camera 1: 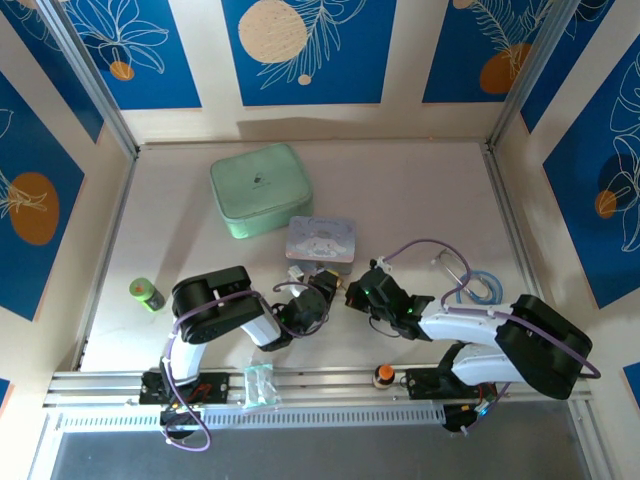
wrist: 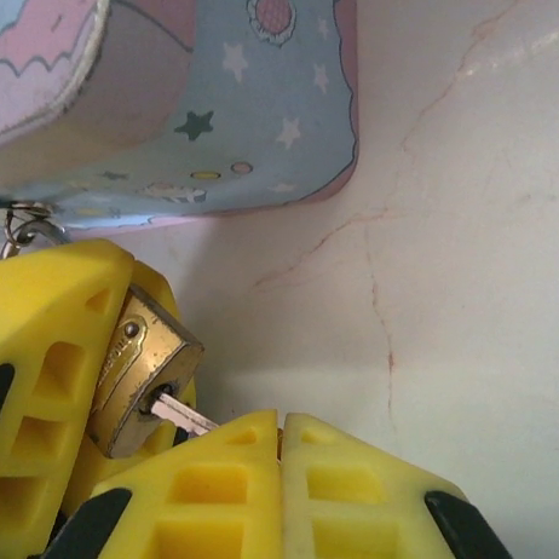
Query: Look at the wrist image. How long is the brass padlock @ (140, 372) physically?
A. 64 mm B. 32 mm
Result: B.
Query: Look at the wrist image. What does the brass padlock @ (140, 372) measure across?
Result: 17 mm.
